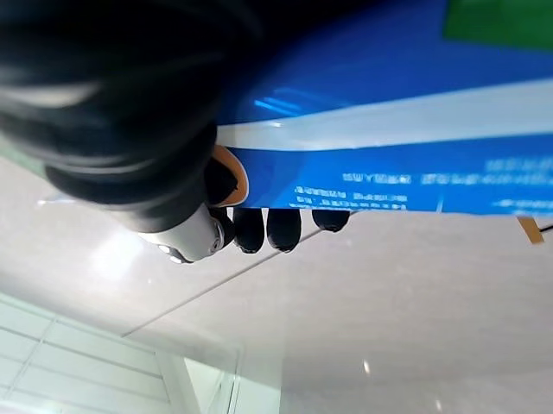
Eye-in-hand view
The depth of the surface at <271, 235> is 0.150 metres.
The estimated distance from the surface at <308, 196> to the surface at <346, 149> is 0.019 metres.
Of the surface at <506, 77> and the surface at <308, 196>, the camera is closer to the surface at <506, 77>.
